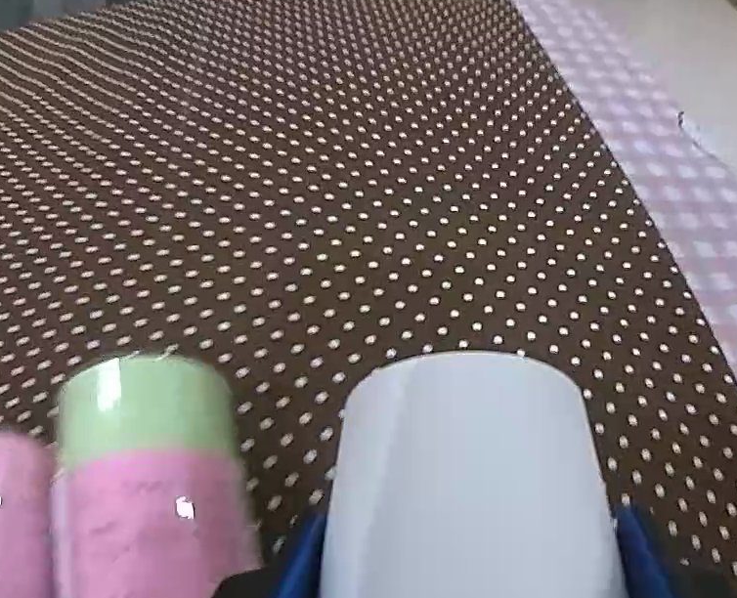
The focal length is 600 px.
**Does the camera see pixel <493, 515> at a greater distance than pixel <611, 447>?**
No

**Please tell me the depth of pixel <16, 139> as seen from the camera. Measure in inches. Tell me briefly.**
Looks like 14.2 inches.

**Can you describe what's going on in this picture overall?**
A smooth white rounded object sits at the bottom of the view between two blue gripper fingers. To its left are a rounded pink and green object and part of another pink one. Behind them stretches a dark brown cloth with white dots, next to a pink and white checked fabric on the right.

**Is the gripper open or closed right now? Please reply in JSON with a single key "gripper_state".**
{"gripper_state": "open"}

**At what distance from the camera does the brown dotted tablecloth at pixel <269, 201> appear in inches? Tell me briefly.**
Roughly 12.5 inches.

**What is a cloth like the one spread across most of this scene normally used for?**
Covering and protecting a surface

**What is the distance between the camera and pixel <154, 313> in inches? Tell me briefly.**
Maybe 10.6 inches.

